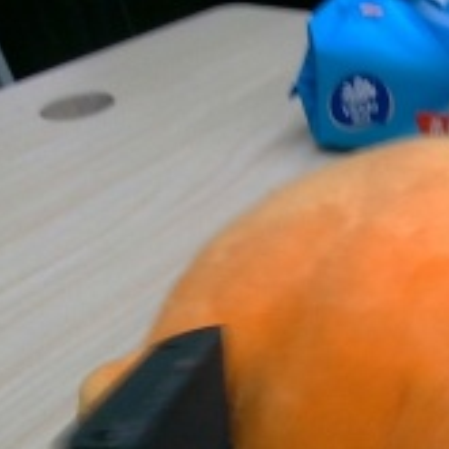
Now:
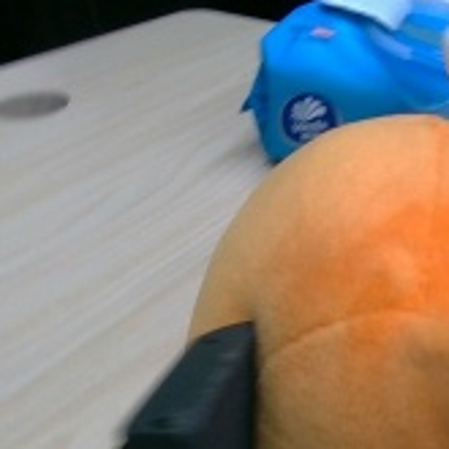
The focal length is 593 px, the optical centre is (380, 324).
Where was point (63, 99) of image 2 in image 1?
[109, 97]
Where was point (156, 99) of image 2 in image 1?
[200, 92]
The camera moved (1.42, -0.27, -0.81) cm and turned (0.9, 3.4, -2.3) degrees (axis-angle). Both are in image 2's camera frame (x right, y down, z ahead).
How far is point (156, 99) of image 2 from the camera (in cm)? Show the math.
Match in image 1: (200, 92)
Lens distortion: small
Without the rotation = (200, 92) rotated by (-0.9, -3.4, 2.3) degrees = (172, 90)
Parallax in x = 172 - 156 = 16 px
Pixels from centre = 172 - 380 = -208 px
Depth = (focal length · move right - pixels from centre · move ahead) / parallax = (593 · 1.42 - (-208) · (-0.81)) / 16 = (842.06 - 168.48) / 16 = 673.58 / 16 = 42.1 cm
